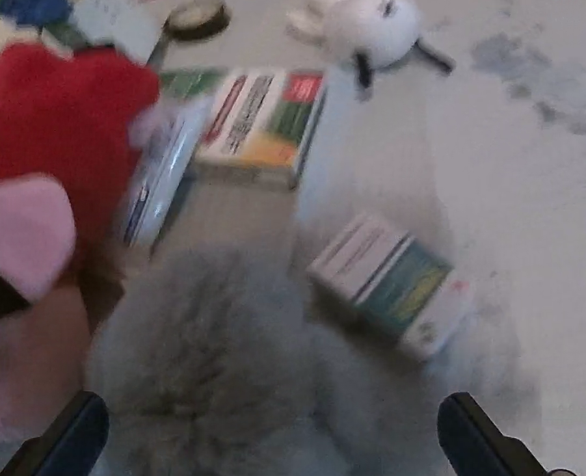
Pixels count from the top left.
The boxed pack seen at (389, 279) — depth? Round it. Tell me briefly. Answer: Estimated at 0.15m.
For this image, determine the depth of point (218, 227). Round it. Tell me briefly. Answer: Roughly 0.21m.
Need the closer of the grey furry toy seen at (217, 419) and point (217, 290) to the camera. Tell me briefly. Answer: Looks like the grey furry toy seen at (217, 419).
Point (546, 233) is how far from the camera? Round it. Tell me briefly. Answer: Its depth is about 0.19m.
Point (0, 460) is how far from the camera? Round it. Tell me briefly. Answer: 0.15m, roughly.
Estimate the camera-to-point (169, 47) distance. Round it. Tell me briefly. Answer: Roughly 0.32m.
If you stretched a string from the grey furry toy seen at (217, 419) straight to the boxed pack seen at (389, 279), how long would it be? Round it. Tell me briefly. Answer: 0.08m or so.
